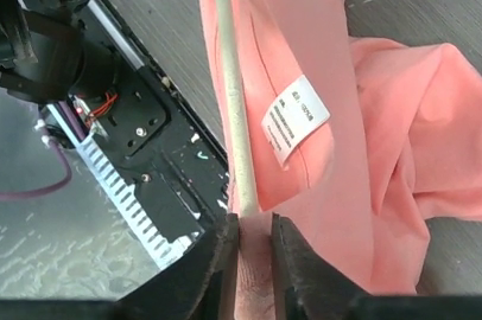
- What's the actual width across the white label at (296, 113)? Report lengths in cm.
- 2.8 cm
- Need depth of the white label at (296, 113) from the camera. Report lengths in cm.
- 19.8 cm
